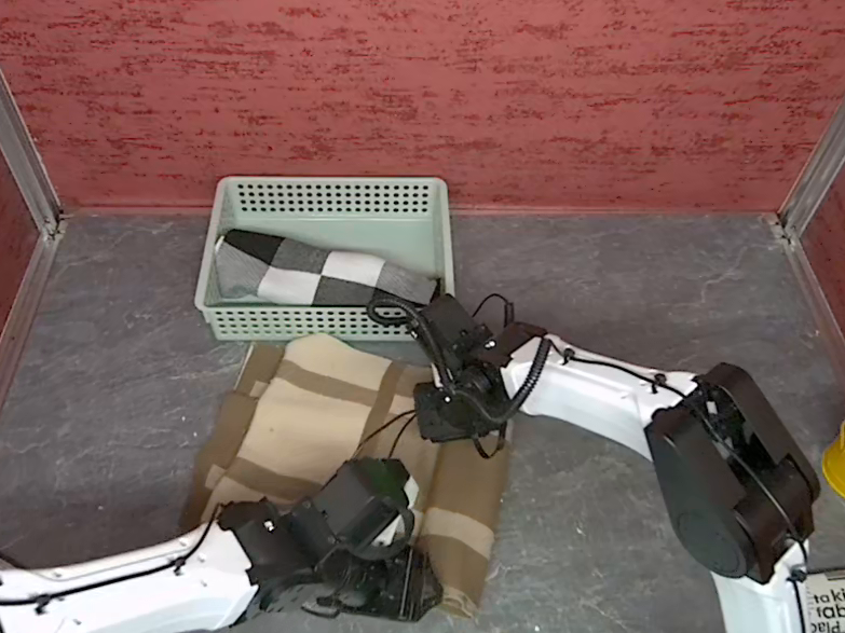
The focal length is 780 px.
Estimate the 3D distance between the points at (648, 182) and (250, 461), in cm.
73.9
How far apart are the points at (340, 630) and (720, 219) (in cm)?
84.6
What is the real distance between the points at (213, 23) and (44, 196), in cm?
43.1
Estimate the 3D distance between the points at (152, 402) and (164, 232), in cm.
30.9
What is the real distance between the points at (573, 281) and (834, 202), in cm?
41.8
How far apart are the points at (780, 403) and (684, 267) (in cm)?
24.4
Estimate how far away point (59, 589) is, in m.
0.479
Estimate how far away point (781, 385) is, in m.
1.046
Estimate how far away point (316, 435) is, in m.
0.975
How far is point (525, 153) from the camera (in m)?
1.179
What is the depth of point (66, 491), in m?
0.941
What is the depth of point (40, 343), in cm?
108.7
